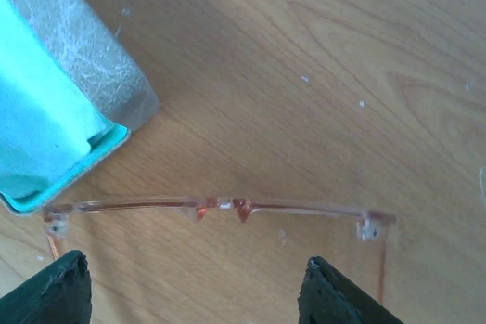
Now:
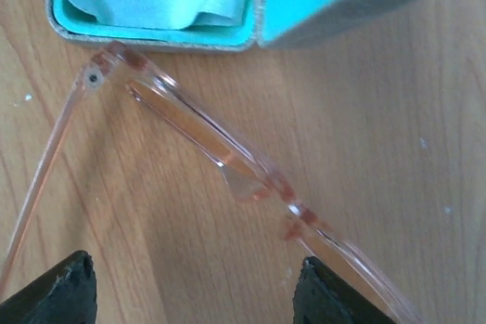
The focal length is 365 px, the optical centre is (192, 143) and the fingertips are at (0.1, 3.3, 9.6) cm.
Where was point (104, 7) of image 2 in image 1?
[38, 179]
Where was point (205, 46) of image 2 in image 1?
[106, 154]
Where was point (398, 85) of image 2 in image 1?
[253, 59]
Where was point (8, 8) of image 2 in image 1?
out of view
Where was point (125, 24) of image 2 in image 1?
[57, 177]
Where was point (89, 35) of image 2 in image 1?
[41, 203]
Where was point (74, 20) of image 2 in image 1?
[27, 202]
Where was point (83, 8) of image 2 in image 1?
[25, 194]
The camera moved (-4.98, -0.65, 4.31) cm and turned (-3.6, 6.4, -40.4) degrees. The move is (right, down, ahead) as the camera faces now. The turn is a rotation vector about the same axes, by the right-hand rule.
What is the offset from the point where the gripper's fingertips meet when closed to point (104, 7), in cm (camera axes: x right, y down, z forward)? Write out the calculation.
In image 1: (38, 179)
Lens distortion: small
Corrected for the turn = (38, 179) rotated by (3.6, -6.4, 40.4) degrees = (12, 30)
Shift in x = 12 - 104 = -92 px
Pixels from centre = 12 - 192 = -180 px
Depth = (focal length × move right - pixels from centre × move ahead) / shift = (365 × (-4.98) - (-180) × 4.31) / (-92) = (-1817.7 - (-775.8)) / (-92) = -1041.9 / (-92) = 11.3 cm
Right of the camera = (x - centre x) × depth / focal length = (104 - 192) × 11.3 / 365 = -2.7 cm
Down from the camera = (y - centre y) × depth / focal length = (7 - 143) × 11.3 / 365 = -4.2 cm
From the fingertips = (right, down, depth) - fingertips = (-2.7, -4.2, 11.3) - (0.1, 3.3, 9.6) = (-2.8, -7.5, 1.7) cm
Between the fingers? no
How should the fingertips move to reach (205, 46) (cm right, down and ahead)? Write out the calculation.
In image 1: (106, 154)
Lens distortion: small
Corrected for the turn = (106, 154) rotated by (3.6, -6.4, 40.4) degrees = (86, 58)
Shift in x = 86 - 205 = -119 px
Pixels from centre = 86 - 192 = -106 px
Depth = (focal length × move right - pixels from centre × move ahead) / shift = (365 × (-4.98) - (-106) × 4.31) / (-119) = (-1817.7 - (-456.86)) / (-119) = -1360.84 / (-119) = 11.4 cm
Right of the camera = (x - centre x) × depth / focal length = (205 - 192) × 11.4 / 365 = 0.4 cm
Down from the camera = (y - centre y) × depth / focal length = (46 - 143) × 11.4 / 365 = -3.0 cm
From the fingertips = (right, down, depth) - fingertips = (0.4, -3.0, 11.4) - (0.1, 3.3, 9.6) = (0.3, -6.3, 1.8) cm
Between the fingers? no
